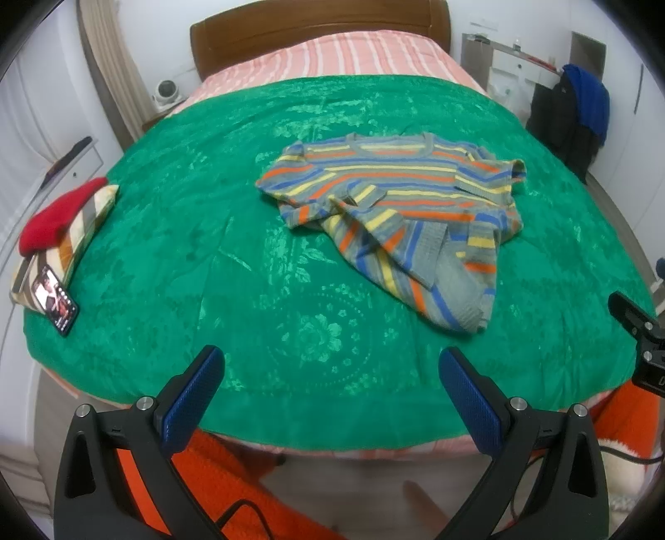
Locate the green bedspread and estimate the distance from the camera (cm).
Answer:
(208, 257), 32.5 cm

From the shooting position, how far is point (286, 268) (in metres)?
0.298

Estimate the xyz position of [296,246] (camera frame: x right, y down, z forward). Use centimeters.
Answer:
(-4.0, -3.6, 31.4)

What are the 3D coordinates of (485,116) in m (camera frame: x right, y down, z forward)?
(0.453, -0.461, 0.538)

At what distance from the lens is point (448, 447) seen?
204mm

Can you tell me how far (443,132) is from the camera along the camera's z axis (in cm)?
48.3

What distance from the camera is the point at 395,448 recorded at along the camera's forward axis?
197 mm

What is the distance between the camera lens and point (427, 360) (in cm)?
22.6

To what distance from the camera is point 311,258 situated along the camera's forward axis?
0.989 feet

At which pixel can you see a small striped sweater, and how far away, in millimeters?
[399,199], 347 millimeters

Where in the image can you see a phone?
[56,300]

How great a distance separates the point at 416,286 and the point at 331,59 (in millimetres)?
1430

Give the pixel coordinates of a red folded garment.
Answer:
(58,215)

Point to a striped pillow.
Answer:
(79, 236)

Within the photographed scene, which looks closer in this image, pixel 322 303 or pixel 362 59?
pixel 322 303

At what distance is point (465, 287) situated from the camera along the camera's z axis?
22.5 cm

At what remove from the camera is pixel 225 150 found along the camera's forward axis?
1.659 ft

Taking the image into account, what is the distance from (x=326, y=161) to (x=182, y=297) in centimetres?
32.8

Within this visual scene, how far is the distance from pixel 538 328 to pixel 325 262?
273mm

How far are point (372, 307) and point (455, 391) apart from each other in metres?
0.172

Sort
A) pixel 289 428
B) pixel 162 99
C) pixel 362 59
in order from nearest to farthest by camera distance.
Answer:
1. pixel 289 428
2. pixel 362 59
3. pixel 162 99

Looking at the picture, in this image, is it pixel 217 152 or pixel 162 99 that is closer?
pixel 217 152
